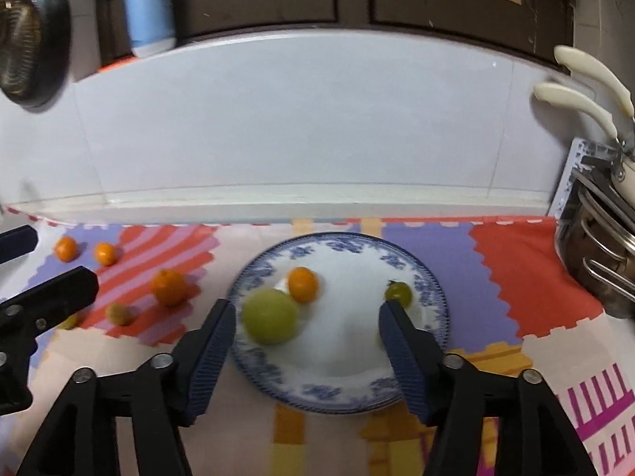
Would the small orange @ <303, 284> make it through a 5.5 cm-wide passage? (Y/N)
Y.
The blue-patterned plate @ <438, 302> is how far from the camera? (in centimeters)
26.1 cm.
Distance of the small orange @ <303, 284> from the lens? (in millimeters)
273 mm.
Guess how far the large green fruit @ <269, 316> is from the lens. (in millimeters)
227 mm.
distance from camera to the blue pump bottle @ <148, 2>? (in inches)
9.1 in.
